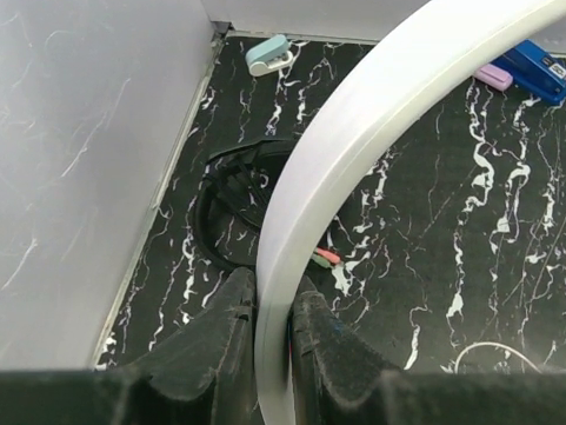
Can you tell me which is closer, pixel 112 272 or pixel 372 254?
pixel 372 254

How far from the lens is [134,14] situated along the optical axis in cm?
62.0

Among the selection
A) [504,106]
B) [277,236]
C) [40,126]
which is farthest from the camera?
[504,106]

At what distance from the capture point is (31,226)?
19.75 inches

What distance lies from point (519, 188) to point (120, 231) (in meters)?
0.483

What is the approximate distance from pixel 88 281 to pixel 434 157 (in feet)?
1.457

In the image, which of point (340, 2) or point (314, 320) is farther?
point (340, 2)

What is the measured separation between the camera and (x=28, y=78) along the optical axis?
18.69 inches

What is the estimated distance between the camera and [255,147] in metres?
0.616

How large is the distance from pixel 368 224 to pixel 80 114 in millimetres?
346

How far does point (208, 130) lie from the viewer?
0.714 m

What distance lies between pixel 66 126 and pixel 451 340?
46.0 cm

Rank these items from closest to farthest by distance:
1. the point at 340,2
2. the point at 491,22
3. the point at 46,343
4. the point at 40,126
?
the point at 491,22
the point at 40,126
the point at 46,343
the point at 340,2

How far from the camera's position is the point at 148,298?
2.016ft

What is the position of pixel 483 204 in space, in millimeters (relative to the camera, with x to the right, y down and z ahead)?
(231, -9, 589)

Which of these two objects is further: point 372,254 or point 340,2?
point 340,2

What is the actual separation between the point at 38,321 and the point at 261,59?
44.4cm

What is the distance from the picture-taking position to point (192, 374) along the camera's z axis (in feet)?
0.245

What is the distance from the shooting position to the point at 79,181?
56.3 cm

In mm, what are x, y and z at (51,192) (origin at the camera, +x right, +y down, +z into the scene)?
(-239, -20, 522)

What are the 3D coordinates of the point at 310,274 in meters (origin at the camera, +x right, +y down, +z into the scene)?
(0.031, 0.072, 0.588)

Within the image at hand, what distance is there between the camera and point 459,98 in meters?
0.659

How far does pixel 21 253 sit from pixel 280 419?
45.0cm
